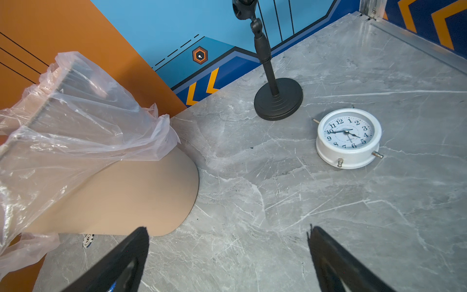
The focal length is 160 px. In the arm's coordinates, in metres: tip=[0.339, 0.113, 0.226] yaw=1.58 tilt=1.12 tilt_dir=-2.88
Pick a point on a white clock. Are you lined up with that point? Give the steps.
White clock: at (348, 136)
Spot straight below the gripper: (290, 249)
Gap right in the picture ≈ 0.124 m
Gap up in the picture ≈ 0.135 m
Picture right, in the arm's axes = (cos(yaw), sin(yaw)) = (cos(1.58), sin(1.58)) = (-0.009, 1.000)
Picture up, in the arm's axes = (-sin(yaw), cos(yaw)) = (-1.000, -0.009)
Move = gap right × picture right + gap up × picture up = 0.124 × (-0.009, 1.000) + 0.135 × (-1.000, -0.009) = (-0.136, 0.123) m
New position = tip + move = (0.339, 0.113) + (-0.136, 0.123) = (0.203, 0.236) m
Distance to move = √((-0.136)² + 0.123²) = 0.183 m
Lined up (within 0.02 m)? 0.183 ≥ 0.02, so no
